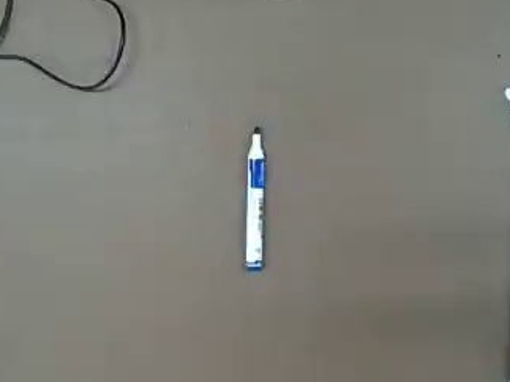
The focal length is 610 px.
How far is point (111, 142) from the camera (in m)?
0.586
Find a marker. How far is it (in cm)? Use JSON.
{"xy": [256, 156], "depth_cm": 57.8}
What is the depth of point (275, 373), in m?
0.609
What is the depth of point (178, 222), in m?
0.594
